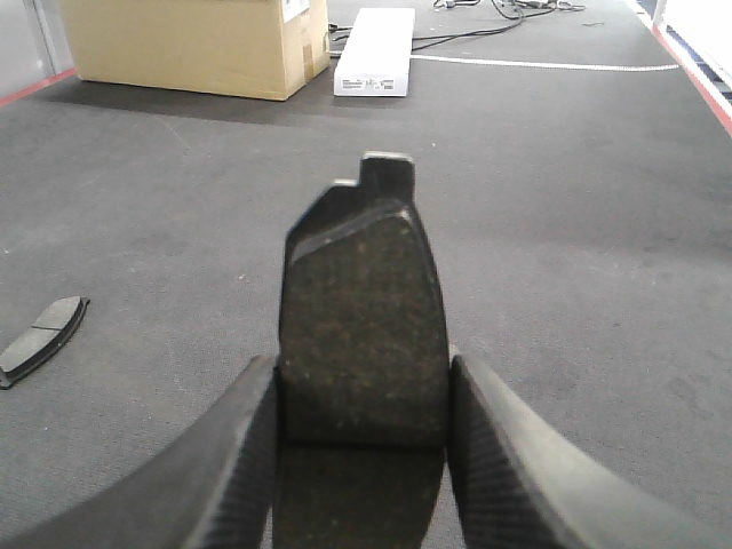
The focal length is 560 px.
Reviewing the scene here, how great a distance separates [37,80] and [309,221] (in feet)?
4.36

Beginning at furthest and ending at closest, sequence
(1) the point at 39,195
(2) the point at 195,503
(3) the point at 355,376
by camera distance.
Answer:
(1) the point at 39,195
(3) the point at 355,376
(2) the point at 195,503

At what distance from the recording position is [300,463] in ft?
0.39

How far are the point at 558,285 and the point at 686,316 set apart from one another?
0.12 meters

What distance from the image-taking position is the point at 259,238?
66.1cm

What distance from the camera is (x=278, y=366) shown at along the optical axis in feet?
0.36

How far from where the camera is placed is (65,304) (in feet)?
1.79

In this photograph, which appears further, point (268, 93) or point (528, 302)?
point (268, 93)

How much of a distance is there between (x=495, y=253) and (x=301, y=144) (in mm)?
399

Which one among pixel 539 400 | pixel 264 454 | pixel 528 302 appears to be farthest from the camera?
pixel 528 302

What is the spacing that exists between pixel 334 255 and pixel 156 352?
0.44 metres

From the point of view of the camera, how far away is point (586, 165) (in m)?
0.82

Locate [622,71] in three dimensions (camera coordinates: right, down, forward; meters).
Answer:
(0.545, -0.391, 1.193)

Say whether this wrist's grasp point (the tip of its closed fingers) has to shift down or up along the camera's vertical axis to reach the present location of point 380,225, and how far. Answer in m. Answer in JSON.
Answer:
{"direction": "up", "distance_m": 0.036}

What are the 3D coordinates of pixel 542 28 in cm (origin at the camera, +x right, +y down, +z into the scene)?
(48.0, -61.6, 152.1)

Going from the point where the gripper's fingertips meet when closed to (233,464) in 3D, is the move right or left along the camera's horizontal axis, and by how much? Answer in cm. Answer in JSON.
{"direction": "left", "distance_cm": 1.9}

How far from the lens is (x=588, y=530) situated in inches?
2.40

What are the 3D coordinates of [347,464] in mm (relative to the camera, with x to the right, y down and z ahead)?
(-4, 45, 121)

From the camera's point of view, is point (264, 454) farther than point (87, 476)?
No

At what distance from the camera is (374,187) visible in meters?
0.12

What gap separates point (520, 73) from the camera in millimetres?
1188

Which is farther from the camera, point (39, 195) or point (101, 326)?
point (39, 195)

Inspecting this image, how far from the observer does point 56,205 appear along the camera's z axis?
73.5 cm

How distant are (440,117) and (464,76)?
24.9cm

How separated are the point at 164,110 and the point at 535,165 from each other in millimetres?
659

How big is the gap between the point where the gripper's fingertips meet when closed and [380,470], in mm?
17

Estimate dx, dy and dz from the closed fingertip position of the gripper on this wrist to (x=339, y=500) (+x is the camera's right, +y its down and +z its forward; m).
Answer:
(-0.005, 0.023, 0.003)
